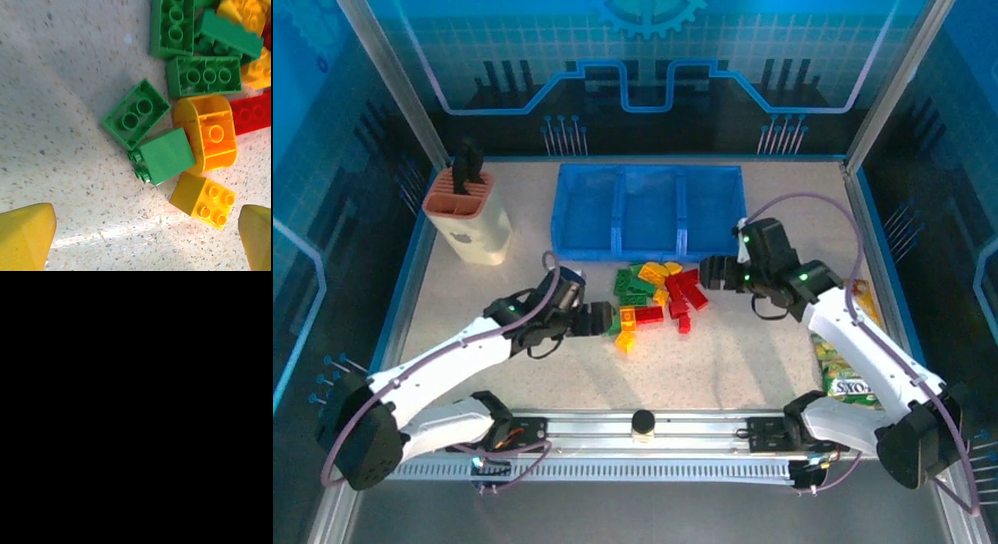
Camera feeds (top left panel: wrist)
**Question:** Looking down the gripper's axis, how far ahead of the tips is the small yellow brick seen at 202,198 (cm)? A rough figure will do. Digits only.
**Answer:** 6

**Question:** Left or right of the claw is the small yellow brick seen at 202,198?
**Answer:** right

